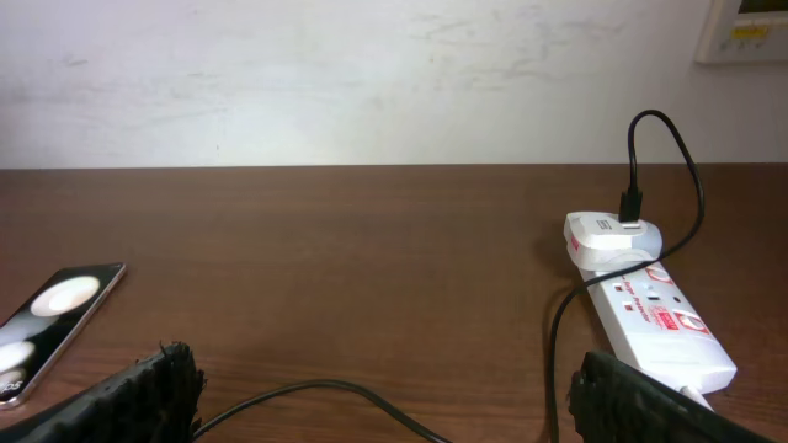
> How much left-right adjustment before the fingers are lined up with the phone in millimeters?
Left 308 millimeters.
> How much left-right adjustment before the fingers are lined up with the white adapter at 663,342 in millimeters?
Right 188 millimeters.
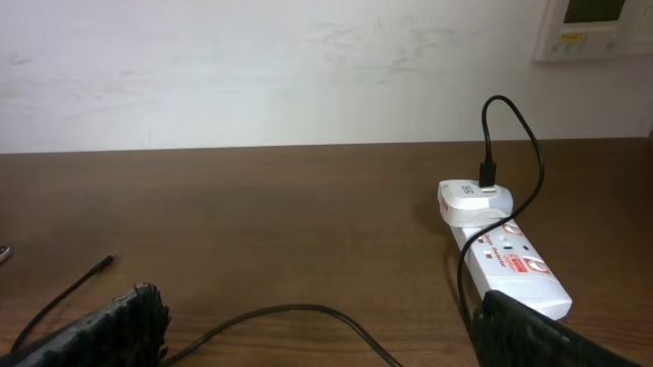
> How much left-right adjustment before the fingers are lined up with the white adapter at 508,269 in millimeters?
Right 165 millimeters.
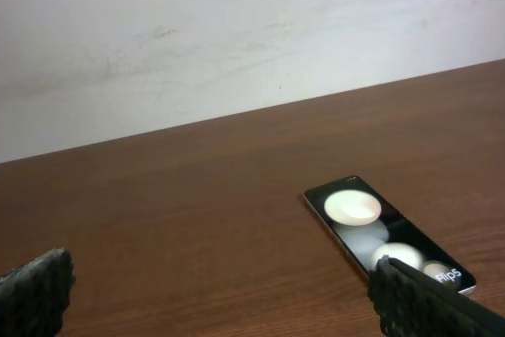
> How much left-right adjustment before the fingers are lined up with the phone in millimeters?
Right 138 millimeters.
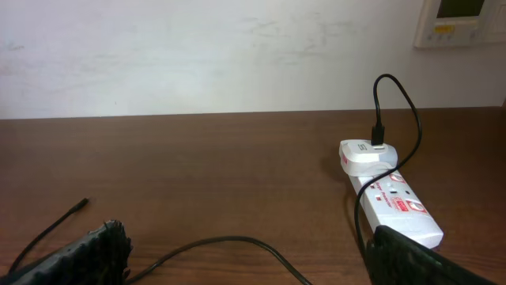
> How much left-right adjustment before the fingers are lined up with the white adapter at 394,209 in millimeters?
Right 165 millimeters.
